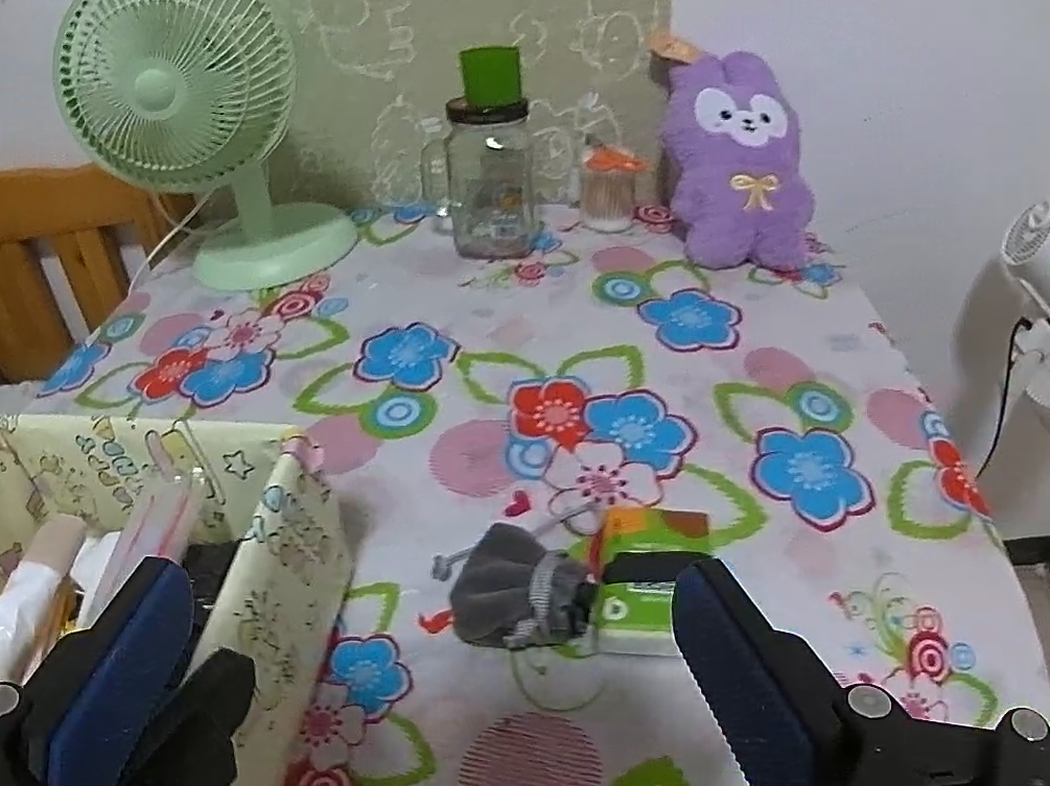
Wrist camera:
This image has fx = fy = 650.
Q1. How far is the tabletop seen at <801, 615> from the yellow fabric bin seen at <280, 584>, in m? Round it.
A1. About 0.24 m.

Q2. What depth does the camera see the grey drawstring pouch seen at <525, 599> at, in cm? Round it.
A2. Depth: 26 cm.

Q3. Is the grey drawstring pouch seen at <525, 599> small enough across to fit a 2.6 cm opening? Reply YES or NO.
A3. NO

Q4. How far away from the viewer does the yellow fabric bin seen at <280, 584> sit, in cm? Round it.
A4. About 22 cm.

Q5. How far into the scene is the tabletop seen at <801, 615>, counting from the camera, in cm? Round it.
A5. 26 cm or so.

